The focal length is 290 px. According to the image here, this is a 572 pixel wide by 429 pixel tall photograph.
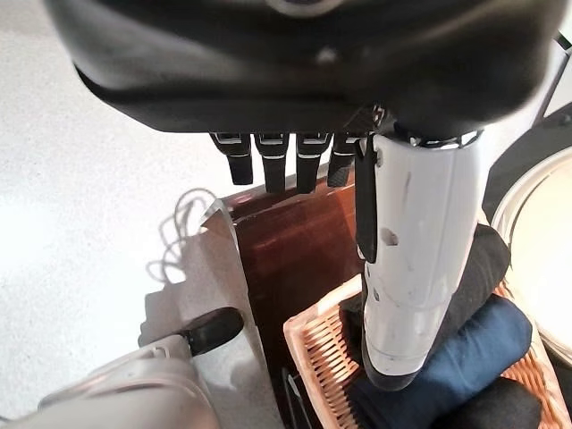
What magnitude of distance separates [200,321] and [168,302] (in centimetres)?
7.0

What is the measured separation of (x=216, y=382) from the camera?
531mm

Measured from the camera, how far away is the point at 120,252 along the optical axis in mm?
535

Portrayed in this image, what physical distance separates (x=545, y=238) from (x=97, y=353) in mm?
686

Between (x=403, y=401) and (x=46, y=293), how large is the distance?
56.7 cm

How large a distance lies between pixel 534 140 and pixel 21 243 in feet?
2.679

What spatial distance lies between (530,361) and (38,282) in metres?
0.715

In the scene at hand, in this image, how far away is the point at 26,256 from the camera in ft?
1.615

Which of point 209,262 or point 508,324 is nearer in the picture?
point 508,324

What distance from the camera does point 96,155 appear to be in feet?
1.852

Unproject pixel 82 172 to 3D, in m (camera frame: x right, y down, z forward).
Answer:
(-0.399, -0.069, 0.549)

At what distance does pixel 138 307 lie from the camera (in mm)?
523

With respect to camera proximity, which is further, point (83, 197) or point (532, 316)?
point (83, 197)

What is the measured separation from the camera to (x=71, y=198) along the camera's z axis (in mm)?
533

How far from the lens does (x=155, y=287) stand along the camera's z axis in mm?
538

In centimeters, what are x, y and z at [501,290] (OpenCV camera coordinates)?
(23.4, 9.1, 32.8)

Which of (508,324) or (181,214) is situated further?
(181,214)

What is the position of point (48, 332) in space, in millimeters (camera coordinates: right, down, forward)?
(-405, 202, 477)

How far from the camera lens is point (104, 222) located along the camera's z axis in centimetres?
54.0

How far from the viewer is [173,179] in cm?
59.8

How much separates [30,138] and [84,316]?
34.2 cm
